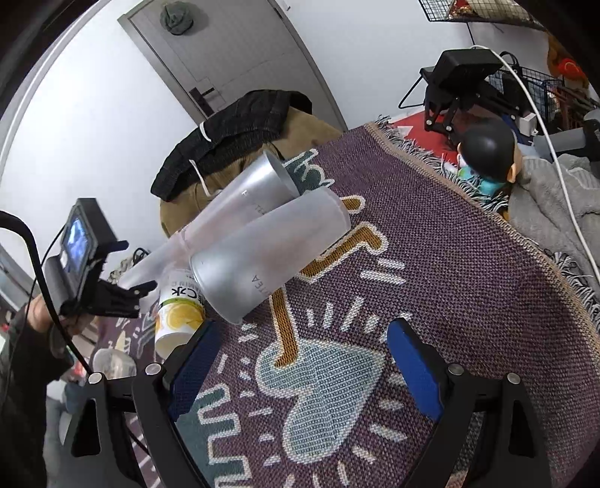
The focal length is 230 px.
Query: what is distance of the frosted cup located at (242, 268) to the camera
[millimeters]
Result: 198 millimeters
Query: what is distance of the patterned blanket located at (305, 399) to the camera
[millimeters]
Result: 159 millimeters
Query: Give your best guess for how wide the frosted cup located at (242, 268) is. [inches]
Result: 3 inches
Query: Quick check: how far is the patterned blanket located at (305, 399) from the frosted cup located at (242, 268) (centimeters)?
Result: 12 centimeters
